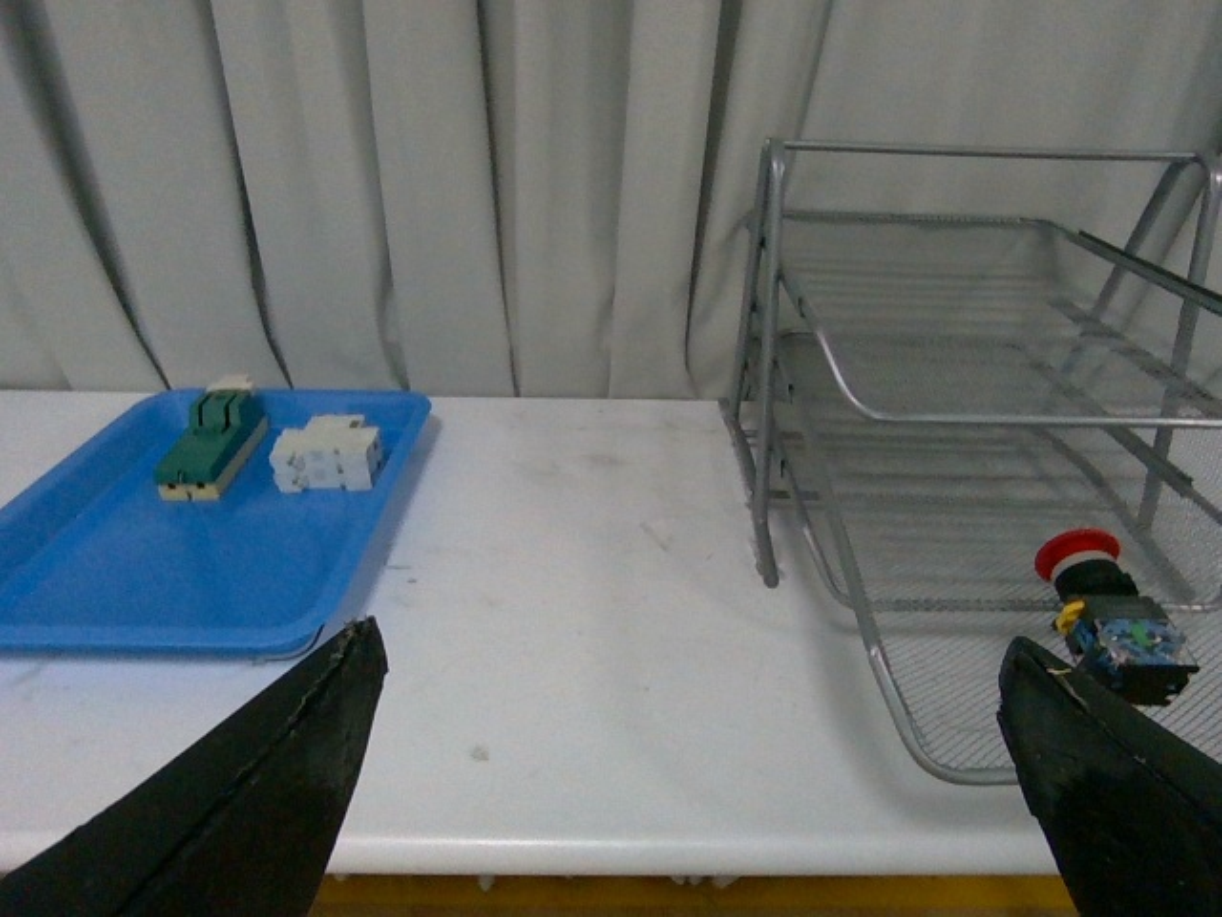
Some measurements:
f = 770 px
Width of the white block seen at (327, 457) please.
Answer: ~81 millimetres.
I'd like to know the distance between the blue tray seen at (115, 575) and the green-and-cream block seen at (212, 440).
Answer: ~137 millimetres.
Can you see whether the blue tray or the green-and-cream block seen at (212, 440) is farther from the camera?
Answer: The green-and-cream block.
